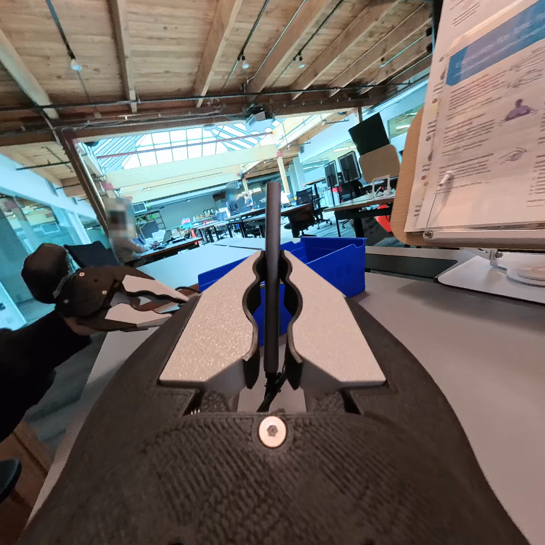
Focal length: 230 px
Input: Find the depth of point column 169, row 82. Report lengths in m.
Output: Around 4.241 m.
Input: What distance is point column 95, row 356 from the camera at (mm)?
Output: Its depth is about 2244 mm.
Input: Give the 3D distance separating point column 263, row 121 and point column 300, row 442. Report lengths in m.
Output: Estimated: 5.947 m.
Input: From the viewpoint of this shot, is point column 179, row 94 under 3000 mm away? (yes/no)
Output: No.
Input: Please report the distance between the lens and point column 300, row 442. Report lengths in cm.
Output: It's 4.8 cm away.
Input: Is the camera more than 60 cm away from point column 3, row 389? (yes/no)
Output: No.
